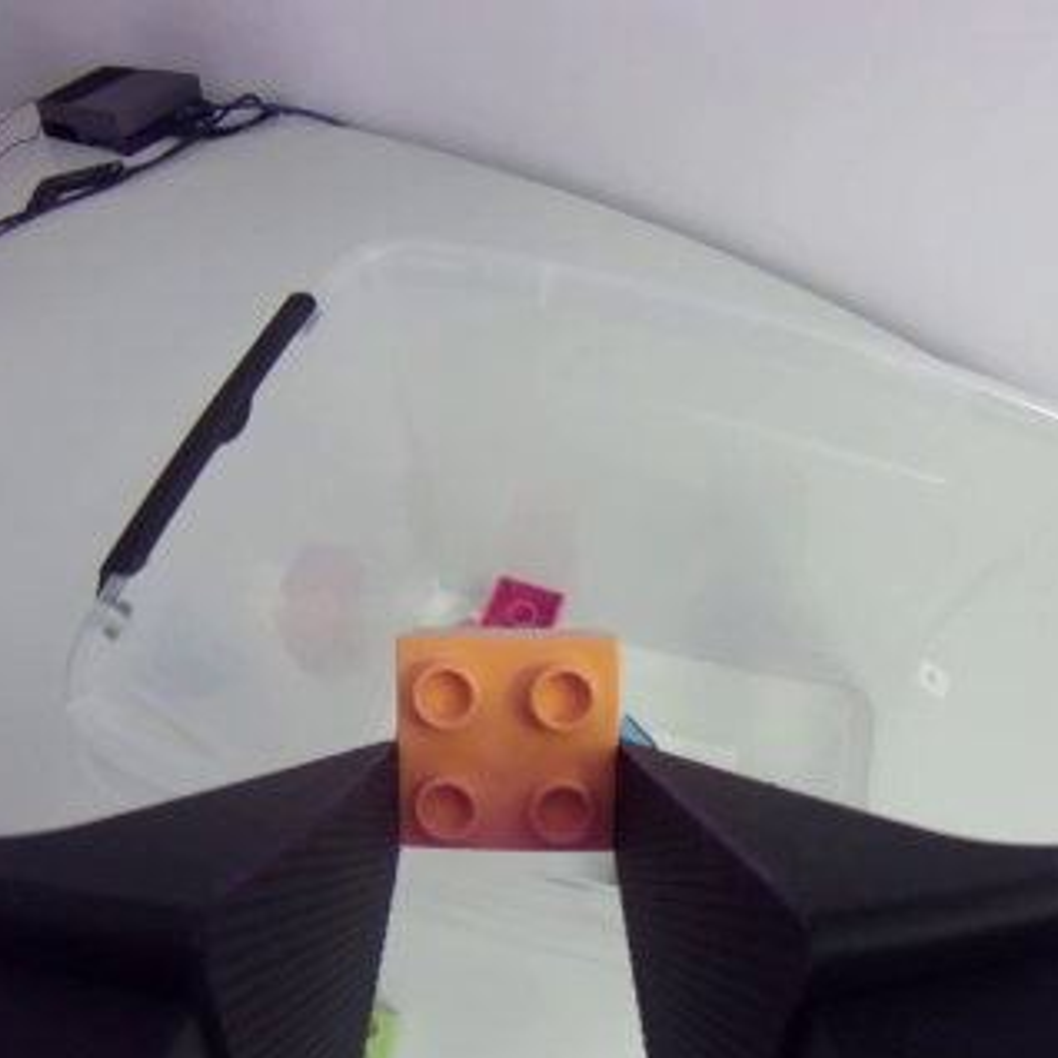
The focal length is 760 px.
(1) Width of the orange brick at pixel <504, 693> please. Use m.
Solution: About 0.030 m, judging by the image.
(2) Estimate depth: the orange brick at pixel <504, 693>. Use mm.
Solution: Approximately 103 mm.
